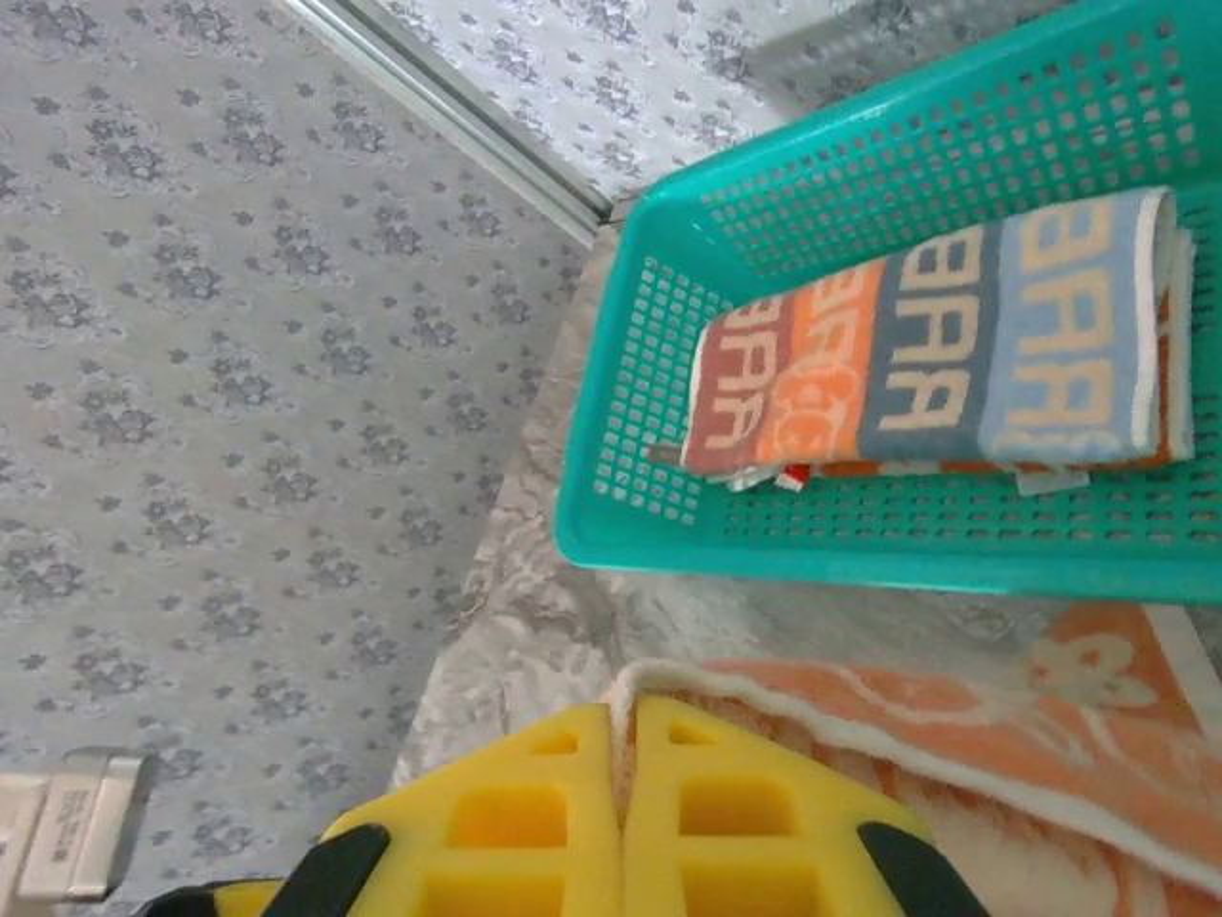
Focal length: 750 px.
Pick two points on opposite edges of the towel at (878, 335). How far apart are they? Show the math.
Real span ≈ 25.3 cm
Edges: (699, 342), (1158, 325)
Apparent span = sqrt((1158 - 699)^2 + (342 - 325)^2) = 459 px
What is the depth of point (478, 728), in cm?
58.3
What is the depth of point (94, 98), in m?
0.497
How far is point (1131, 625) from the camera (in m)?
0.320
